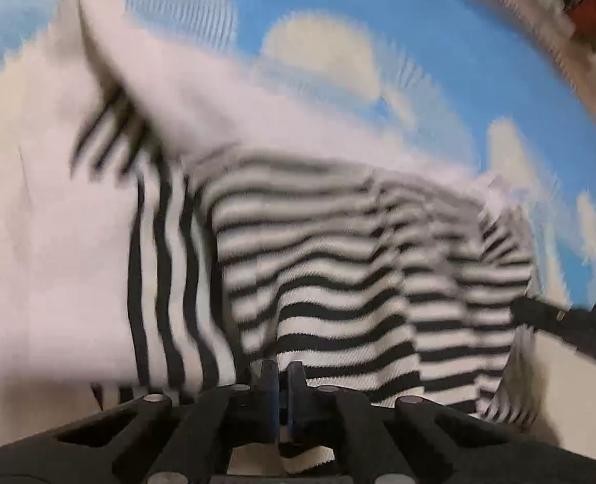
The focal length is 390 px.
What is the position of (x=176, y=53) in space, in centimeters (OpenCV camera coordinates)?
(-8.2, -13.2, 23.7)

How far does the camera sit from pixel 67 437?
66mm

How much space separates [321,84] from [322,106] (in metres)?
0.028

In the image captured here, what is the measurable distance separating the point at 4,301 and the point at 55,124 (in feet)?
0.358

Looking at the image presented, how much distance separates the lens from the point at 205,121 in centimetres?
23.6

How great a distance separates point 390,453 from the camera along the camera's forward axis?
0.219 feet

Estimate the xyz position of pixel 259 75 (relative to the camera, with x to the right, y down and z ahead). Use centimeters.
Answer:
(-2.9, -13.2, 28.6)

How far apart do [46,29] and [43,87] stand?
0.207ft

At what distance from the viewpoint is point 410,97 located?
38.6 cm

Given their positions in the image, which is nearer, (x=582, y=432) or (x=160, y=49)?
(x=160, y=49)

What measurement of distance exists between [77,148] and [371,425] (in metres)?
0.209

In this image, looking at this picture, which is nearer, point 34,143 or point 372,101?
point 34,143

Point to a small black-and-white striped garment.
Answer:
(347, 283)

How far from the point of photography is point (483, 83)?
1.703 ft

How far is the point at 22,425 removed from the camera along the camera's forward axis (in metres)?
0.134

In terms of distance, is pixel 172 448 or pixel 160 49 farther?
pixel 160 49

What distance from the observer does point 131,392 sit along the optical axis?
16.5cm

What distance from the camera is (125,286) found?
18.4 cm
